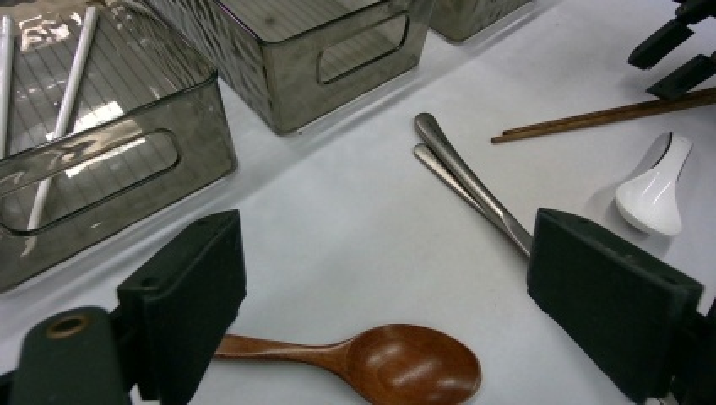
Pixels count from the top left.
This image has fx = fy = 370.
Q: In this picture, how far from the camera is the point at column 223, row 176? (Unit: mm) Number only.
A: 242
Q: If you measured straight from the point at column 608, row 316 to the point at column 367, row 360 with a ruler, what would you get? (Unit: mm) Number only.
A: 130
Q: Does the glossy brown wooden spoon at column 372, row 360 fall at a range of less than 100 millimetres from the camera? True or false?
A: false
